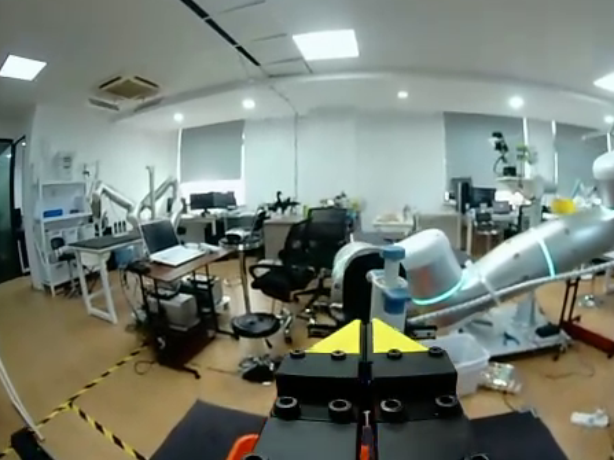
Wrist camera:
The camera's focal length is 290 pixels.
Say whether the point at column 230, row 286 is located less than 1.5 m from the camera that shot this. Answer in JSON.

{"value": false}

closer one? the point at column 172, row 238 / the point at column 269, row 155
Answer in JSON.

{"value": "point at column 172, row 238"}

Length of the straight line joining the point at column 269, row 155 and the point at column 330, row 154? Give it in metres. Round it. Answer in JSON.

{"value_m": 1.2}

what depth is the point at column 330, row 154 at
Give it in metres. Round it. Answer in JSON.

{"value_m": 4.9}

Between the point at column 294, row 312 and the point at column 565, row 170, what's the distance? Give it in metres. Round it. Answer in JSON.

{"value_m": 5.5}

Work out which of the point at column 294, row 312 and the point at column 250, row 191 is closer to the camera. Answer in JSON.

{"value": "point at column 294, row 312"}

depth from camera for the point at column 565, row 170
Give it in metres. Round it. Answer in JSON.

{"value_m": 3.9}

